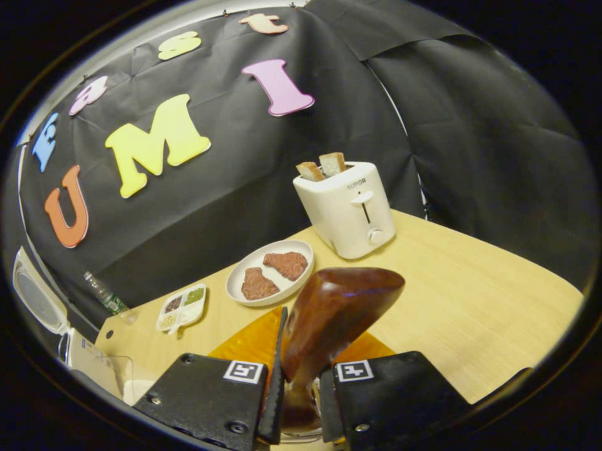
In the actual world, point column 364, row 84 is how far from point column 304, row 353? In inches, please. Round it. 37
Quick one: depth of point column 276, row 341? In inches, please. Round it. 4
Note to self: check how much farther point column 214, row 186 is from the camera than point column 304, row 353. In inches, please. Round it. 20
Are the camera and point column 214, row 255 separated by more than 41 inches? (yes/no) No.
